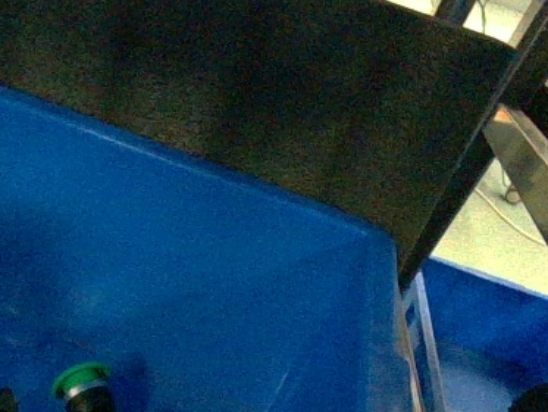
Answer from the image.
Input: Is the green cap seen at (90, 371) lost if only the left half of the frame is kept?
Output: no
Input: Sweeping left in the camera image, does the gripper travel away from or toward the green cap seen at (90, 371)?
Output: toward
